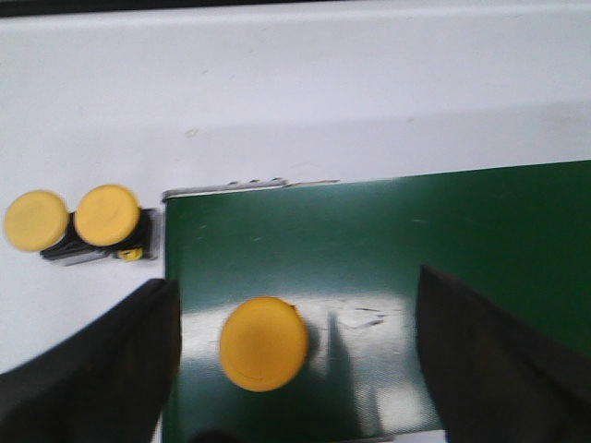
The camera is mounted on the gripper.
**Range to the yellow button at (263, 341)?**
0.199 meters

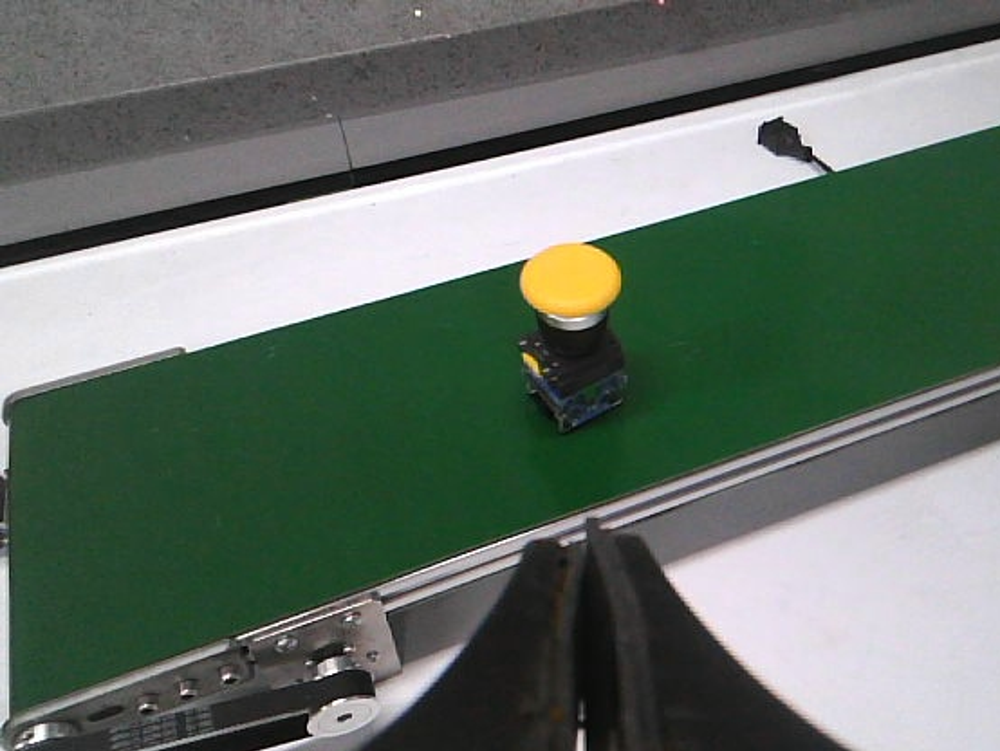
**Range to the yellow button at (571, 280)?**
0.320 meters

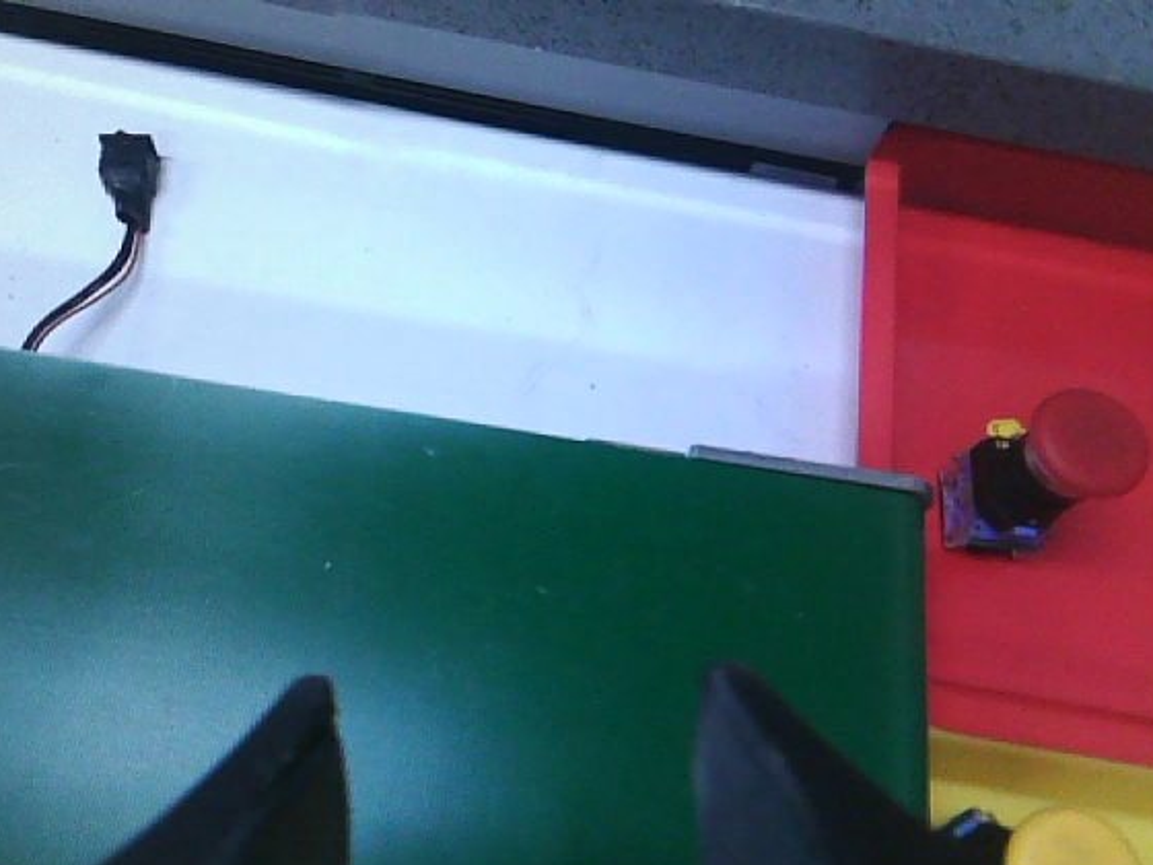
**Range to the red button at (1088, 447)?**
0.327 meters

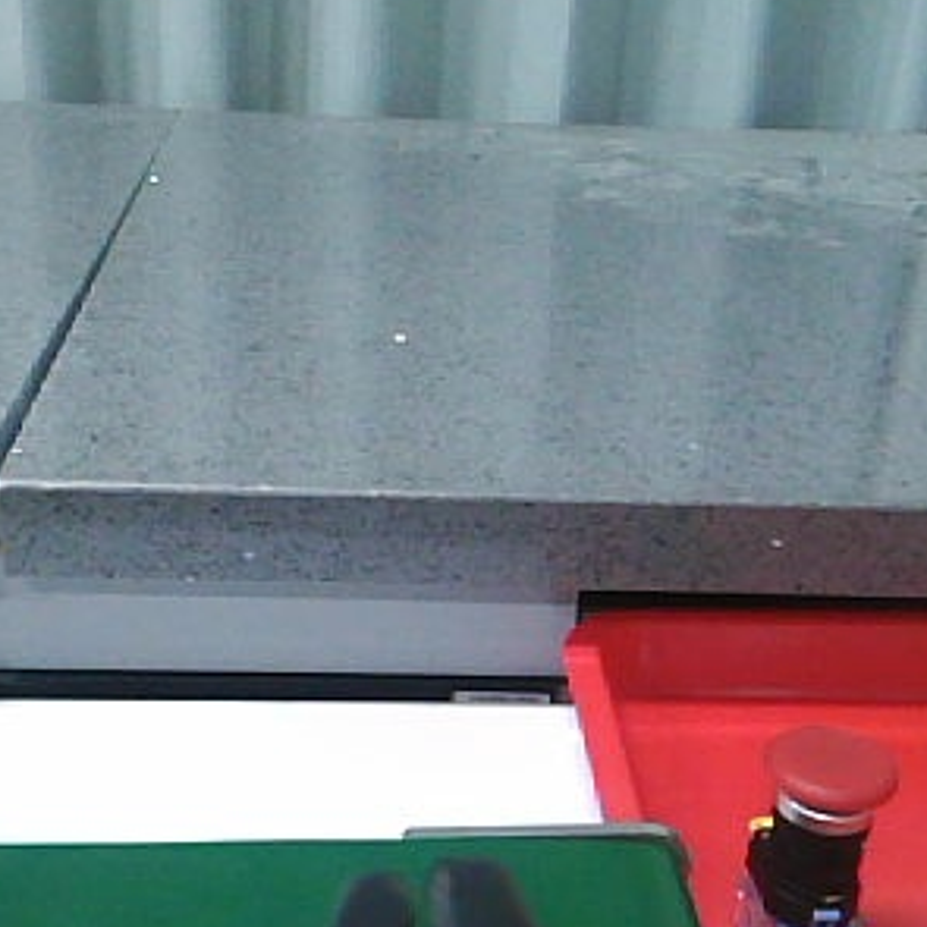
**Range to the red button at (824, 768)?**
0.454 meters

